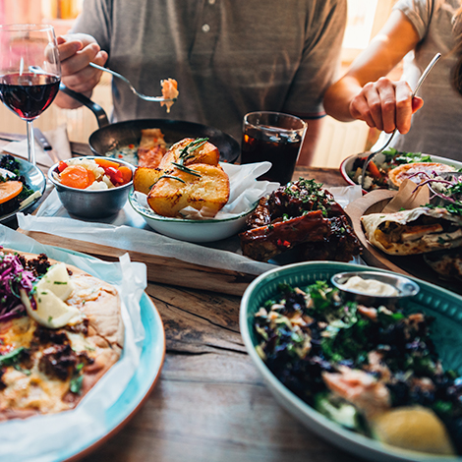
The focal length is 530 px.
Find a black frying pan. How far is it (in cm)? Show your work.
Pixel: (136, 127)
Edge pixels: (59, 87), (238, 144)
Apparent size = √((238 − 59)² + (144 − 87)²) = 188 px
Real size ≈ 30.8 cm
Distance = focal length × real size ÷ apparent size = 530 × 30.8 ÷ 188 = 86.8 cm
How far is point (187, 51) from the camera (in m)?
1.01
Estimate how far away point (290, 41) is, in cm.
102.8
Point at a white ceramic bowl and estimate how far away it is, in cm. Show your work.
Pixel: (190, 225)
Edge pixels: (134, 209), (240, 230)
Apparent size = √((240 − 134)² + (230 − 209)²) = 108 px
Real size ≈ 12.1 cm
Distance = focal length × real size ÷ apparent size = 530 × 12.1 ÷ 108 = 59.4 cm
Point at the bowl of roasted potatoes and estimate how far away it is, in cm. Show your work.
Pixel: (187, 194)
Edge pixels: (138, 167), (240, 229)
Apparent size = √((240 − 138)² + (229 − 167)²) = 119 px
Real size ≈ 13.4 cm
Distance = focal length × real size ÷ apparent size = 530 × 13.4 ÷ 119 = 59.7 cm
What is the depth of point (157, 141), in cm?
87.5
